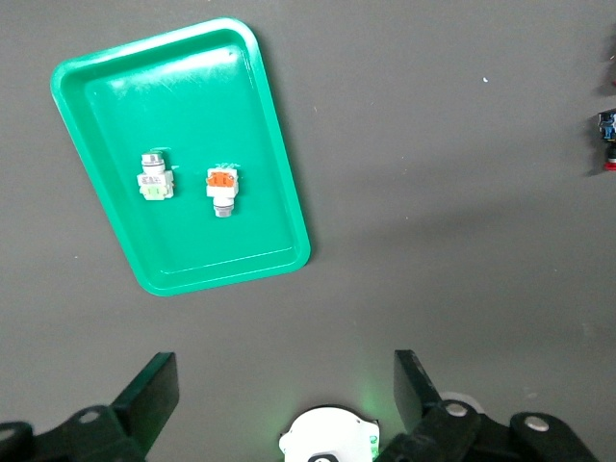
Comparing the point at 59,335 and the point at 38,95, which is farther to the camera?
the point at 59,335

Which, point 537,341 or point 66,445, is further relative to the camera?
point 537,341

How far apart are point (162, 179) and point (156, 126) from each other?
0.071m

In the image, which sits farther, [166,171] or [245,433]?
[245,433]

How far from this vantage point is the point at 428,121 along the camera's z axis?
48.1cm

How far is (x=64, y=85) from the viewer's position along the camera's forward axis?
0.453 m

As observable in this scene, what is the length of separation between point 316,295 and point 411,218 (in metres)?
0.186

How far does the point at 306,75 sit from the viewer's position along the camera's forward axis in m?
0.464

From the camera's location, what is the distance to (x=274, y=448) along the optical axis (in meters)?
0.716

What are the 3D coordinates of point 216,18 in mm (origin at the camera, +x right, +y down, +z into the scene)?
(-114, -259, 443)

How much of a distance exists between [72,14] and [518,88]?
55.3cm

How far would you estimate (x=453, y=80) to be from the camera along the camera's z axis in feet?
1.514

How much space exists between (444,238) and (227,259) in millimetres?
322

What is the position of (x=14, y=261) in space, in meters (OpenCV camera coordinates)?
(-0.461, 0.041, 0.575)

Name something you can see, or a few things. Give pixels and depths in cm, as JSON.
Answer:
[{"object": "orange-faced grey-white switch", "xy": [222, 189], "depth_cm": 49.5}]

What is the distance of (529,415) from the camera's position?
0.334 feet

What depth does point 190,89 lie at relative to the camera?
474 millimetres

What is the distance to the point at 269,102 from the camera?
17.78 inches
